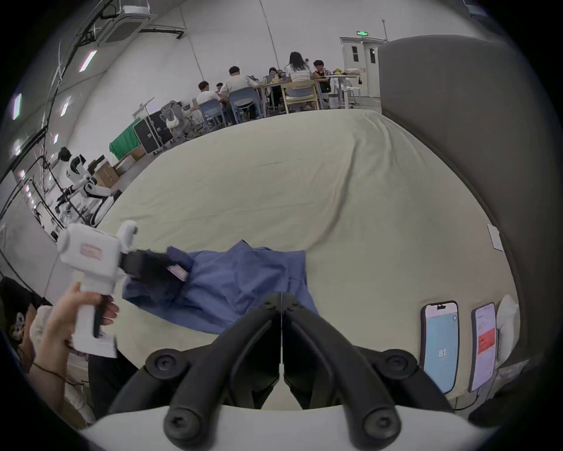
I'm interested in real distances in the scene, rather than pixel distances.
Can you estimate how far the spot at pixel <261, 223> is from the spot at pixel <331, 192>? Roughly is fine. approximately 7 in
Is the spot at pixel <173, 131> more in the foreground than the spot at pixel <268, 277>? no
Distance of the spot at pixel <181, 187> from the lens? Roughly is fine. approximately 24 in
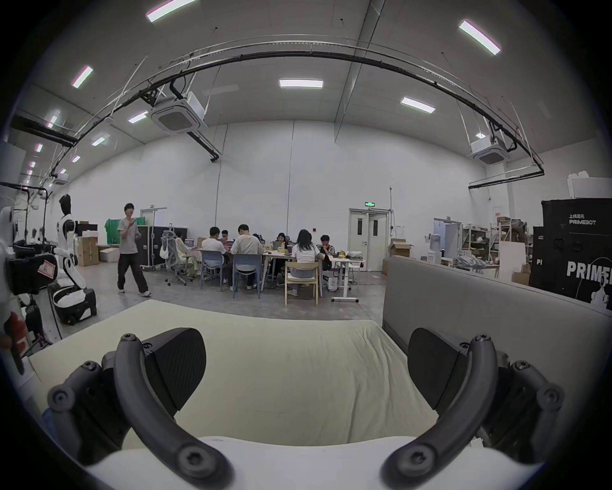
Can you estimate how far the spot at pixel <192, 105> is from the spot at pixel <292, 270>? Roughly is fine. approximately 139 in
Is the spot at pixel <245, 256> more in the foreground than the spot at pixel <183, 141>? yes
Distance of the spot at pixel <350, 163> from the lens? Roughly is fine. approximately 233 in
